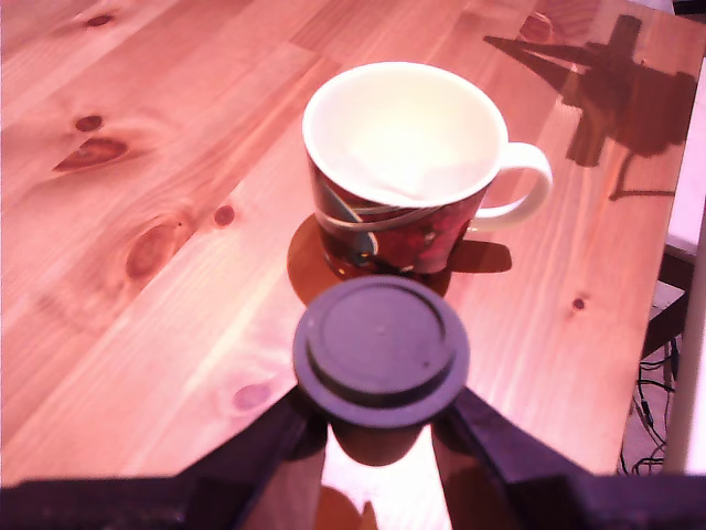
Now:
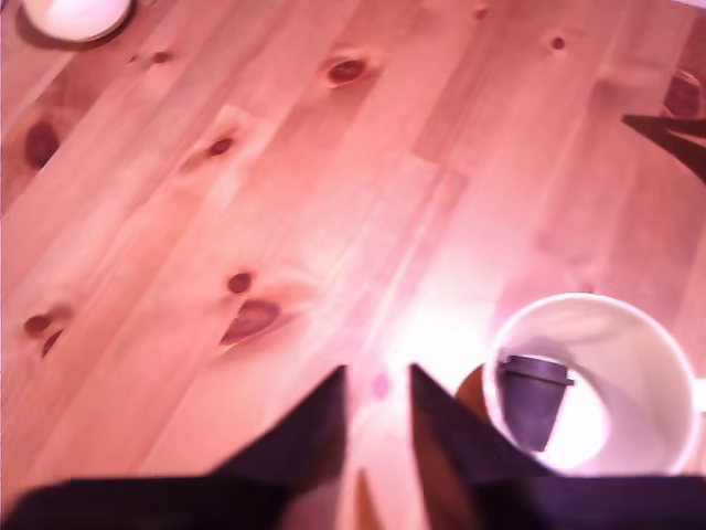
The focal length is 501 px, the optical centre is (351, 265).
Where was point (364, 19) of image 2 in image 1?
out of view
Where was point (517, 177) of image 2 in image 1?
hidden
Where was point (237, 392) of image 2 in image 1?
[61, 212]
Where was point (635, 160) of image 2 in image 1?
[492, 66]
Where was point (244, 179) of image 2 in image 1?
[116, 46]
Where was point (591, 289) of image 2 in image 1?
hidden
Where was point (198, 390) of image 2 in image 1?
[16, 207]
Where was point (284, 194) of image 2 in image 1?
[154, 60]
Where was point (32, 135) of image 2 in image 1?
out of view
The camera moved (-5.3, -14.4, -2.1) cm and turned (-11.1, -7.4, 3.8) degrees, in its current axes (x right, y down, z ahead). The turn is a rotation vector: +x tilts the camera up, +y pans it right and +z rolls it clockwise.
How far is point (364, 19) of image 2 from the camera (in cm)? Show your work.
In image 1: out of view, so can't triangulate
Depth by eye ~ 38.9 cm
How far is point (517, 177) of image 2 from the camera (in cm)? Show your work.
In image 1: hidden, so can't triangulate
Depth by eye ~ 32.8 cm
